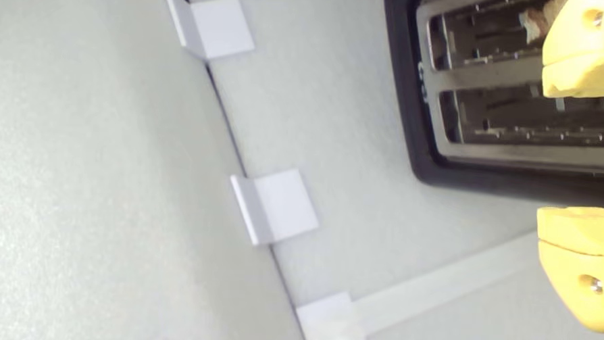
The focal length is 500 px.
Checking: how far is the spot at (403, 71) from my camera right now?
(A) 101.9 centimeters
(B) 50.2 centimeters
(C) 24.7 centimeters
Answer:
B
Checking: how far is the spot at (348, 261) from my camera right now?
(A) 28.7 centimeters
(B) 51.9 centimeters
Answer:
B
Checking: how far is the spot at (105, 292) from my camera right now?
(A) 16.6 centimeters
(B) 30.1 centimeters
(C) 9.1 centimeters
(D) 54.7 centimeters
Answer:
B
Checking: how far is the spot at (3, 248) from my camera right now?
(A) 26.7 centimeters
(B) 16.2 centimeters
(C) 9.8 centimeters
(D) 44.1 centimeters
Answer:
A
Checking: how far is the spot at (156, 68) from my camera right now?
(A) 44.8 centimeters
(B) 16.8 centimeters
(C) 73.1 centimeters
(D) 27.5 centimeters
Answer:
A
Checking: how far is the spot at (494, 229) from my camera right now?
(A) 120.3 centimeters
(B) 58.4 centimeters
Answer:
B
